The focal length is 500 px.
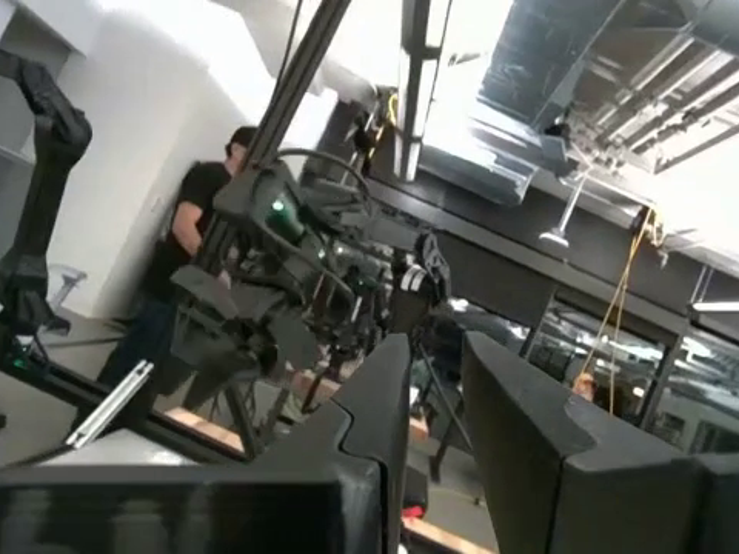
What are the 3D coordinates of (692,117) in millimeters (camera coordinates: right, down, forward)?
(2006, -991, 2960)

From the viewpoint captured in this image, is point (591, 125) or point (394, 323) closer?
point (394, 323)

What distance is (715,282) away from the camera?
164.50 inches

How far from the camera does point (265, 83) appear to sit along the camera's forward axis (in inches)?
185.03

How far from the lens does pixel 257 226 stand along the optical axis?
1.531 ft

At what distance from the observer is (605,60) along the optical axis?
2850 mm

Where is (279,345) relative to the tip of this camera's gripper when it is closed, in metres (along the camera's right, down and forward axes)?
(-0.106, 0.051, 0.399)

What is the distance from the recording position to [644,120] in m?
3.18

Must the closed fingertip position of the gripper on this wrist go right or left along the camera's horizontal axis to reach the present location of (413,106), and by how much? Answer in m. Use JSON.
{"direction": "right", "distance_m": 0.266}

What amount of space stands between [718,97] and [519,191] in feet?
5.71

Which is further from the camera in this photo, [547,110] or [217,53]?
[217,53]

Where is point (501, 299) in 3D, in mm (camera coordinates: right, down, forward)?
(1170, 196, 4373)

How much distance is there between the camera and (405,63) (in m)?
2.68

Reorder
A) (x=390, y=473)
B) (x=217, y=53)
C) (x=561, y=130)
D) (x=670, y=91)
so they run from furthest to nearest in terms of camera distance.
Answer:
(x=217, y=53), (x=561, y=130), (x=670, y=91), (x=390, y=473)

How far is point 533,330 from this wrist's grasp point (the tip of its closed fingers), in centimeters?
444.8

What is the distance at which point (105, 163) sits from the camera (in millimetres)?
3927

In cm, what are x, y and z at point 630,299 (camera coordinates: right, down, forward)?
(228.5, 19.5, 423.1)

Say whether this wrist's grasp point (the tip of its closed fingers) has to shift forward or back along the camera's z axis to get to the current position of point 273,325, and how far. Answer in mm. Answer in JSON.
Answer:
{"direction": "forward", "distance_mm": 387}

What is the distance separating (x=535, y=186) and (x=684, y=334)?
1824 millimetres

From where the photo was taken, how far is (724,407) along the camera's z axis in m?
4.03

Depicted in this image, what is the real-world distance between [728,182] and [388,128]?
2.70 meters

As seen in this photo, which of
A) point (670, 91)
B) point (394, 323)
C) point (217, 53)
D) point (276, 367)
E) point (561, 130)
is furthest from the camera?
point (217, 53)

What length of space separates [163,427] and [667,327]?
4.43m

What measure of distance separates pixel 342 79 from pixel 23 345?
4060 millimetres

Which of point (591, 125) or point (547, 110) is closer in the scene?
point (547, 110)

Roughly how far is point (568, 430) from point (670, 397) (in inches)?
191.27

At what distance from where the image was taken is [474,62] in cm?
330.8
